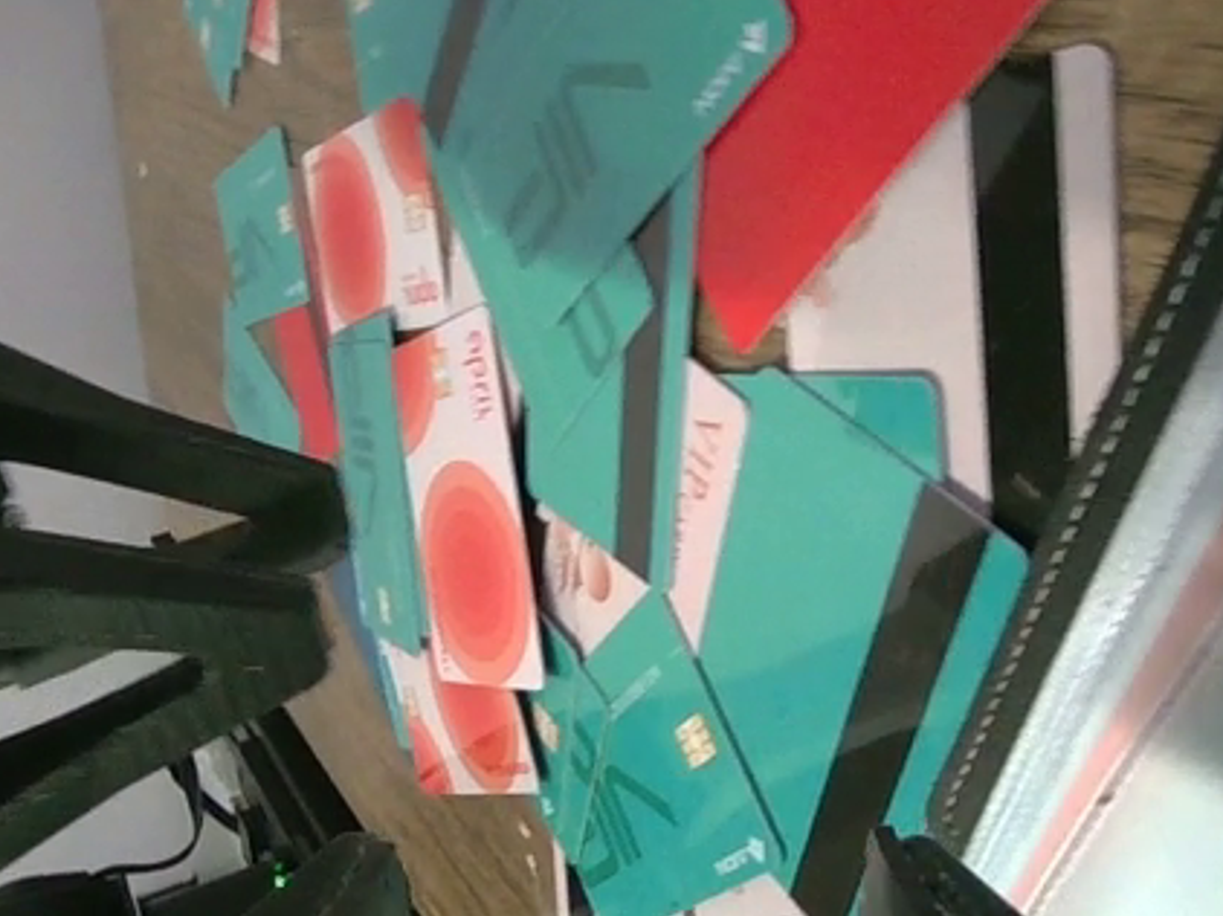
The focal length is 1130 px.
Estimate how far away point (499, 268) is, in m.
0.236
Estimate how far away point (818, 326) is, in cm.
16.1
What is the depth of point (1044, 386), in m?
0.132
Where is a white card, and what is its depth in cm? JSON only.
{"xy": [717, 418], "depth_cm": 18.5}
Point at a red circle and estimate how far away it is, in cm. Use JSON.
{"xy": [349, 233], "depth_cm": 30.9}
